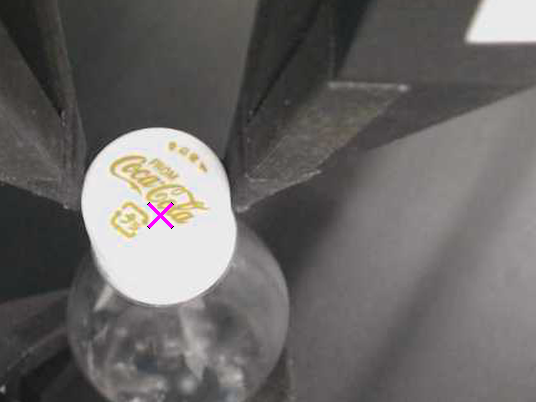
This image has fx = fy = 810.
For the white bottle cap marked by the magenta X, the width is 2.8 centimeters.
